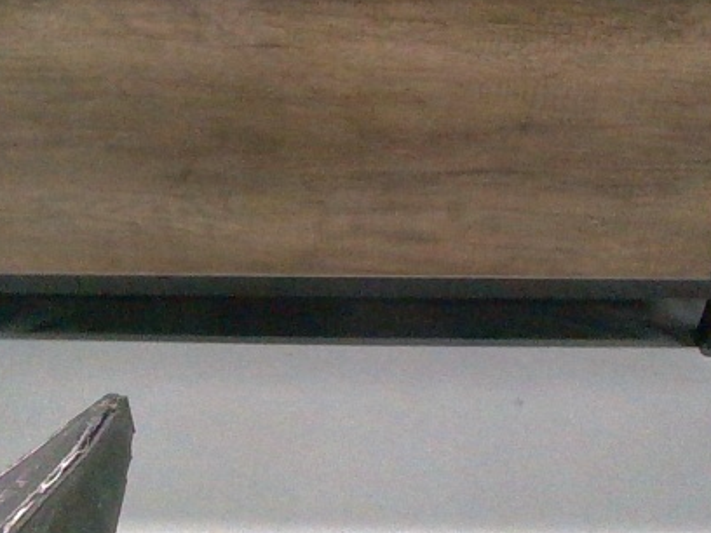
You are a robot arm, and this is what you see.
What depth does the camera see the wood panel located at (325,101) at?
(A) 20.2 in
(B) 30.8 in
B
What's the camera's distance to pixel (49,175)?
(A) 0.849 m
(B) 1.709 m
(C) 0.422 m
A
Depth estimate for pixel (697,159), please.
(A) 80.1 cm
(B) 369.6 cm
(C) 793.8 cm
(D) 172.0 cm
A
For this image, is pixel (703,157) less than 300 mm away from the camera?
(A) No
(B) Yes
A
